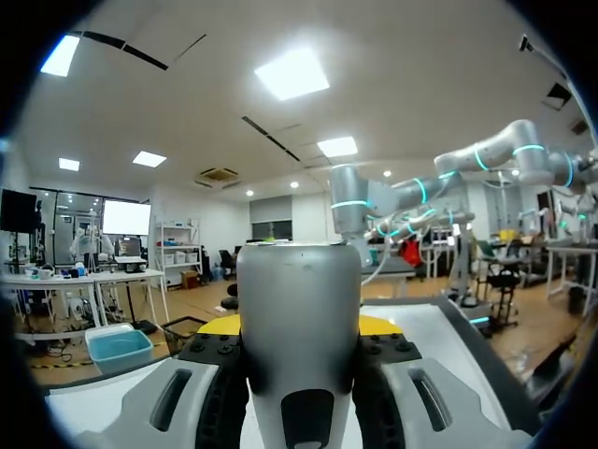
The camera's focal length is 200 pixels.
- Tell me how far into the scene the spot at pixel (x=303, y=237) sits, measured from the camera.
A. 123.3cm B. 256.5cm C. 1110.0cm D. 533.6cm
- D
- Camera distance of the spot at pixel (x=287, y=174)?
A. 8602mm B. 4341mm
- B
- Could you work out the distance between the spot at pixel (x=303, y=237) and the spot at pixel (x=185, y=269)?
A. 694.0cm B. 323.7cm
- B
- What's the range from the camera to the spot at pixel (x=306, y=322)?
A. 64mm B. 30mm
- A
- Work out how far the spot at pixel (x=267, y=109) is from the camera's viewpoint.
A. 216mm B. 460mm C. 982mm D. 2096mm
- D
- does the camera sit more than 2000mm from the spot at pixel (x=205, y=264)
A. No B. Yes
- B
